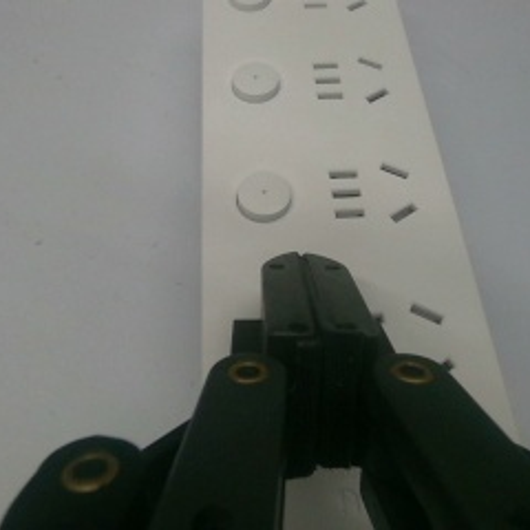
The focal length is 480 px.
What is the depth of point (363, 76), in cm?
16.3
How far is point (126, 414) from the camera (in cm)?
13.8
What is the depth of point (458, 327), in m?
0.10
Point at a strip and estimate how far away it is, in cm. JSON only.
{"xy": [310, 122], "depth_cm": 15.0}
